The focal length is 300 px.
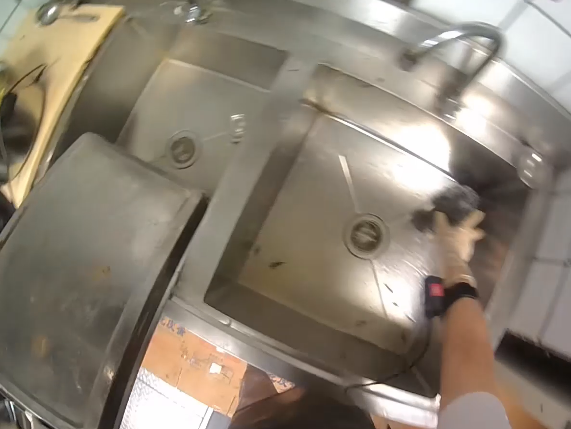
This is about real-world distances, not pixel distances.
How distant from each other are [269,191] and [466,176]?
0.513 metres

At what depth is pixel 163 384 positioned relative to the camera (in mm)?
1242

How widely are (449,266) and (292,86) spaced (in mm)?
452

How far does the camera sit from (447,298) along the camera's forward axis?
1.302 feet

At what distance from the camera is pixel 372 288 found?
71.2 cm

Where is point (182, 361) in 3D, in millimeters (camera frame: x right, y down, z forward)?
(-516, 699, 1254)

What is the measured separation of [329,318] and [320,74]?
1.878 ft

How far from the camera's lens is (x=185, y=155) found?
31.45 inches

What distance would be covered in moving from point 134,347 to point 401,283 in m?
0.622

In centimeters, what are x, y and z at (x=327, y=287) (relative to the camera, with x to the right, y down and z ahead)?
(10.5, 18.4, 73.3)

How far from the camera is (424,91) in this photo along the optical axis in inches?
18.39

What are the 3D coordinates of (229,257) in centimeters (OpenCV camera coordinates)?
(-14.2, 10.7, 73.7)

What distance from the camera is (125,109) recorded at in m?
0.810

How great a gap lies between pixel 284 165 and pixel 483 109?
47.4 centimetres

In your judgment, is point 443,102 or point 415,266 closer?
point 443,102

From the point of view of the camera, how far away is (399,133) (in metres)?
0.688

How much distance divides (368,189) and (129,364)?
0.648 metres

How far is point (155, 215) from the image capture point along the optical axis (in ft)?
1.728

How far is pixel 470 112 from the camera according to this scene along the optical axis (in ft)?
1.484
